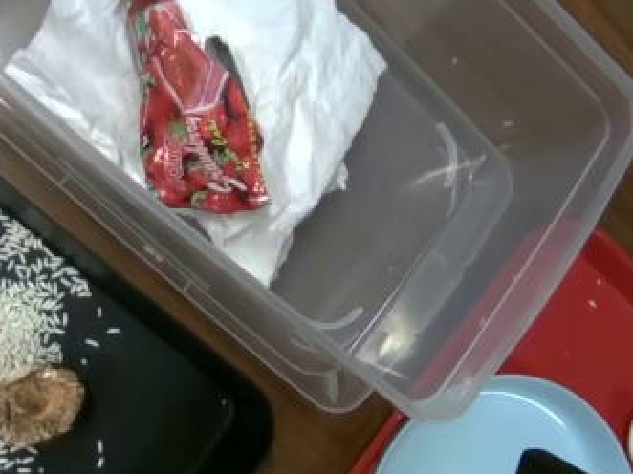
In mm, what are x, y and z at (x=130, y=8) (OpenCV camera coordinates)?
(-93, -114, 304)

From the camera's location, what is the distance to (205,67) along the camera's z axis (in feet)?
1.008

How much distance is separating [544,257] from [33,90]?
0.247m

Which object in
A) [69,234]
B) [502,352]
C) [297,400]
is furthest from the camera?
[297,400]

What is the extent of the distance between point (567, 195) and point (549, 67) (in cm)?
6.2

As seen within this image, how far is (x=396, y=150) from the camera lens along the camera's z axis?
1.238 ft

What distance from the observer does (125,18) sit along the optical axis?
30.2 centimetres

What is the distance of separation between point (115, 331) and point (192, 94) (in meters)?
0.127

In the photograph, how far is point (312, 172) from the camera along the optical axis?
317 millimetres

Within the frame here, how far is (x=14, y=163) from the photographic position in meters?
0.297

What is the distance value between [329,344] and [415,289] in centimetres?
13.5

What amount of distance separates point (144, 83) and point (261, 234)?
0.309 feet

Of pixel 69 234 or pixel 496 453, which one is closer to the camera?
pixel 69 234

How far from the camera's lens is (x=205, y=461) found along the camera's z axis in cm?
32.2

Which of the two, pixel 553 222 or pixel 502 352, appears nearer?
pixel 502 352

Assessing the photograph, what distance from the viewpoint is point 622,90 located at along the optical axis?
30.6 cm

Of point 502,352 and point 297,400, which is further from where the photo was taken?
point 297,400

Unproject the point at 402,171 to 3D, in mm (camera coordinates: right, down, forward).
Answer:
(48, -38, 378)

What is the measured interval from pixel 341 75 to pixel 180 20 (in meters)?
0.089

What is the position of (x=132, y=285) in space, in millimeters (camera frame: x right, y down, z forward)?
(-94, 25, 306)

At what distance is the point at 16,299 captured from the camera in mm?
291

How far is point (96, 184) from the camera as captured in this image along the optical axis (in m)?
0.304

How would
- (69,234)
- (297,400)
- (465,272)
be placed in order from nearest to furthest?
(69,234) < (297,400) < (465,272)
